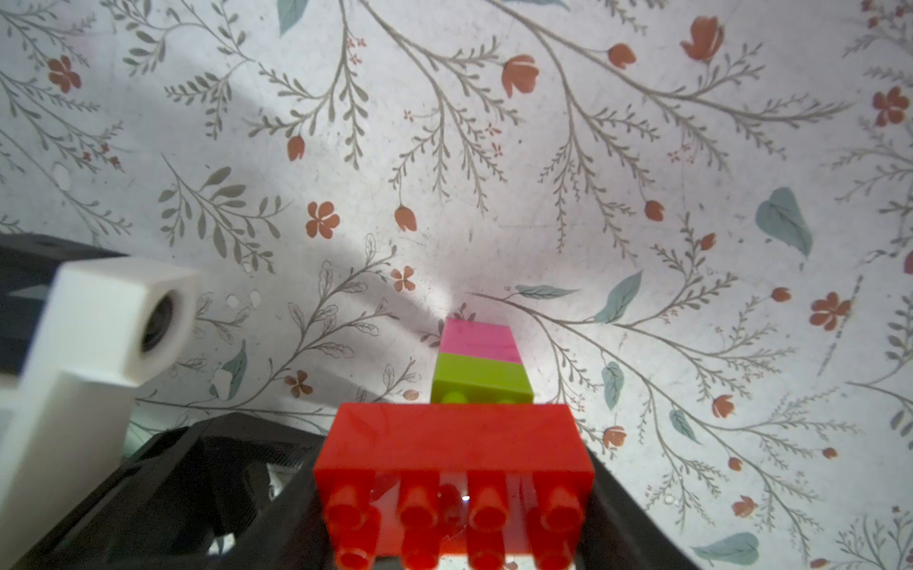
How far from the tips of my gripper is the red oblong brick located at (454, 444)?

about 2.5 cm

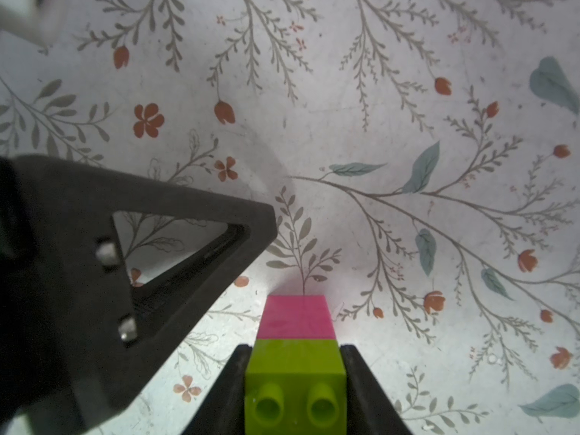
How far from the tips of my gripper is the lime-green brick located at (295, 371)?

about 1.9 cm

